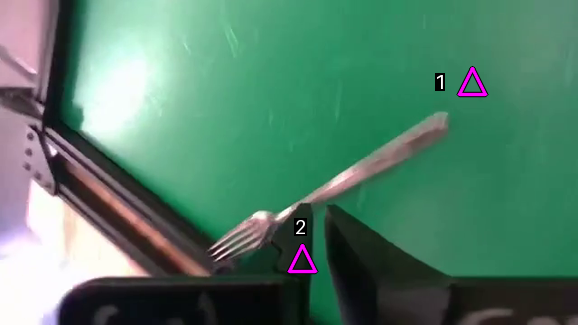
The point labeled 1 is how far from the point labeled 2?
0.182 metres.

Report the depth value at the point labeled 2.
0.066 metres.

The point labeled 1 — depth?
0.187 metres.

